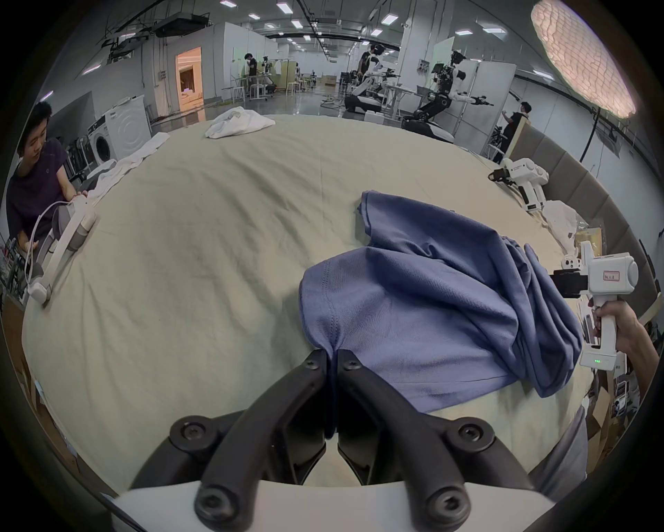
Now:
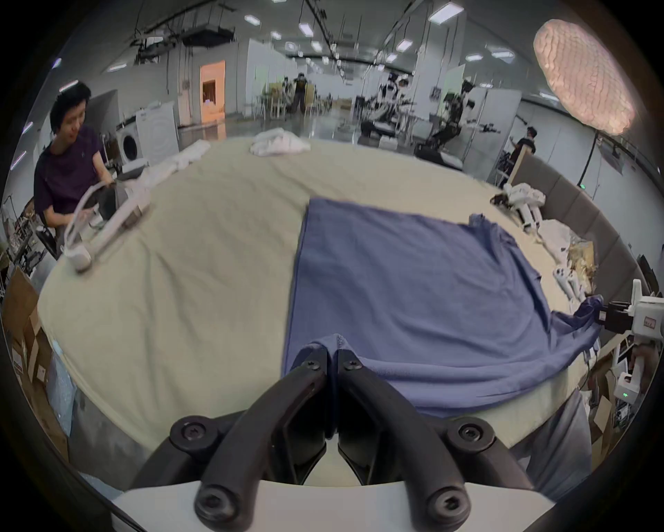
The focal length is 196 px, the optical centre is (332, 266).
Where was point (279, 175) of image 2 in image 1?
[226, 161]
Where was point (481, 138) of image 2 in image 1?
[473, 111]
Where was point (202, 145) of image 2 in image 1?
[161, 137]
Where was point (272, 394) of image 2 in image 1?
on the gripper
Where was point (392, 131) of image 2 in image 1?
[378, 105]
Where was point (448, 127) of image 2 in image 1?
[437, 99]
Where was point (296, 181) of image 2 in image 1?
[244, 166]
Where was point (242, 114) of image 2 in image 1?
[221, 98]
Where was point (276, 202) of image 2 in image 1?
[211, 198]
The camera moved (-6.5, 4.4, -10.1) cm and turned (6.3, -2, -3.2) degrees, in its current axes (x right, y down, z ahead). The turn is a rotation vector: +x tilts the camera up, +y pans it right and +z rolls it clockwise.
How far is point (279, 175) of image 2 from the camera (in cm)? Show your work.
Match in image 1: (226, 161)
Lens distortion: too large to triangulate
Depth by eye ≈ 49.0 cm
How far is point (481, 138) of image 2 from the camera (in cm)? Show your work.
Match in image 1: (473, 111)
Lens distortion: too large to triangulate
Depth by eye ≈ 206.6 cm
